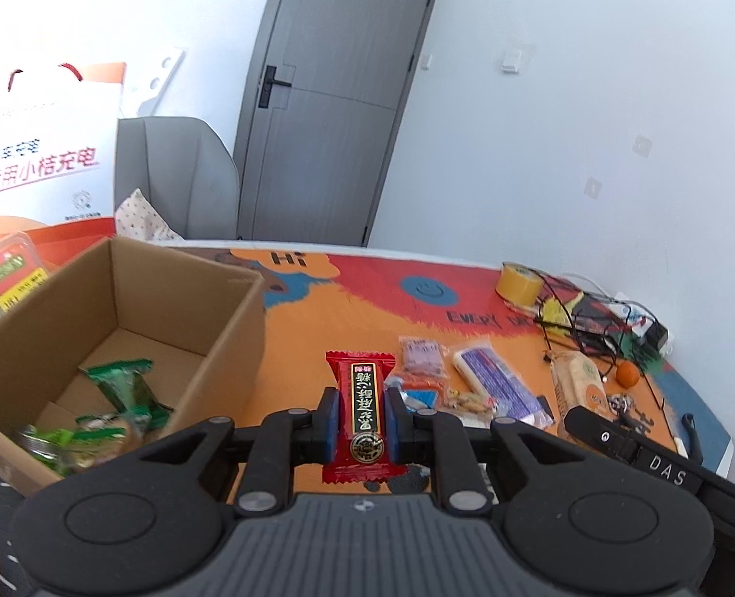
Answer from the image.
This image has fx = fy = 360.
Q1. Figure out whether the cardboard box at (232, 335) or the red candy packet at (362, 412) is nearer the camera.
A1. the red candy packet

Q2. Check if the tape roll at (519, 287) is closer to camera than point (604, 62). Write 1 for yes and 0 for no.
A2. 1

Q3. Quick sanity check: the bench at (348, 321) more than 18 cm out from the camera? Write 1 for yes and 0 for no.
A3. 1

